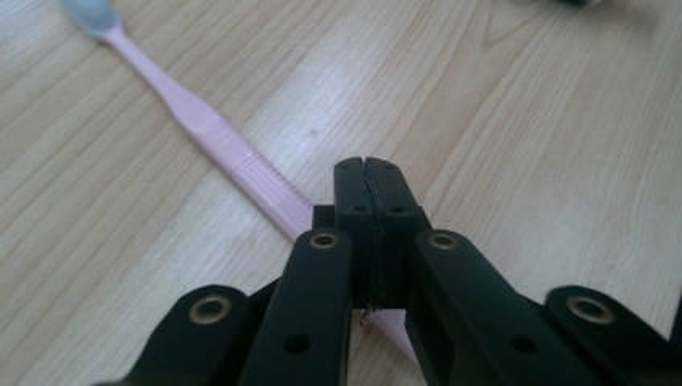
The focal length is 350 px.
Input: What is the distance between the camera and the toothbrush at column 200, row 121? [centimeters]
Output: 12.3 cm
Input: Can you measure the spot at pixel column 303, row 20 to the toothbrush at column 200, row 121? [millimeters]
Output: 59 mm
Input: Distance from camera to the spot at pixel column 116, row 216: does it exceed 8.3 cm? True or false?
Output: true
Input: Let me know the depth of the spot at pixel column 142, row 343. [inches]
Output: 3.9 in
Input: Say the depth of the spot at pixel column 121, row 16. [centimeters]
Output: 13.4 cm
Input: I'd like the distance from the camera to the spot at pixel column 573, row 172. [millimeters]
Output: 130 mm
